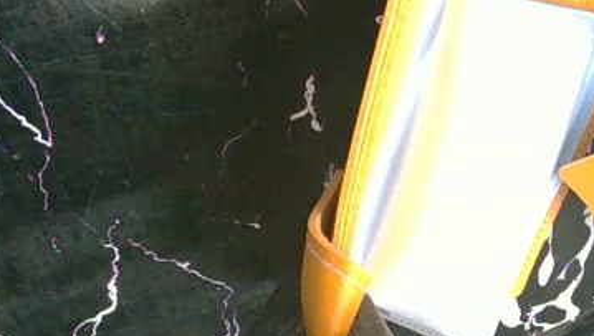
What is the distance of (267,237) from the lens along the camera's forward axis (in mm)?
199

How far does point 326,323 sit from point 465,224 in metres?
0.091

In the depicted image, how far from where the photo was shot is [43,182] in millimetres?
166

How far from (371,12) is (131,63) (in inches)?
2.32

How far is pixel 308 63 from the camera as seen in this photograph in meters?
0.178

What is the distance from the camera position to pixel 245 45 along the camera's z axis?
16.9 centimetres

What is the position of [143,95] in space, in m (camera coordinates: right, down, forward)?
(-0.034, -0.016, 0.165)

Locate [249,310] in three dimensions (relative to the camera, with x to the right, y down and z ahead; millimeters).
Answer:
(-14, 42, 211)

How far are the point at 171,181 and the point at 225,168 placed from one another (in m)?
0.014

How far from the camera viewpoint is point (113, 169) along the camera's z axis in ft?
0.561

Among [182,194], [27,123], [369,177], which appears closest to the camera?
[369,177]

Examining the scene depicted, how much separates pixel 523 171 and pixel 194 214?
0.093 meters

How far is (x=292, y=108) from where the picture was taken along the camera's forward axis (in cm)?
18.2

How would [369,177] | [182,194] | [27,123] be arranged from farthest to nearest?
1. [182,194]
2. [27,123]
3. [369,177]

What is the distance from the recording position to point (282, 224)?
199 mm

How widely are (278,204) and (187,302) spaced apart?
0.038 m

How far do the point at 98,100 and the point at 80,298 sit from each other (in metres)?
0.055

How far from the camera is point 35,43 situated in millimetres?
150

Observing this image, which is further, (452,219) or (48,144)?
(452,219)

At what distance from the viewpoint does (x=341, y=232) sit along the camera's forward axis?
0.391ft

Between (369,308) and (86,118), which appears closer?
(369,308)

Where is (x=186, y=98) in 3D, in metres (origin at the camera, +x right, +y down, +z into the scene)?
(-0.026, -0.016, 0.169)

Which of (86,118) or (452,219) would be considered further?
(452,219)
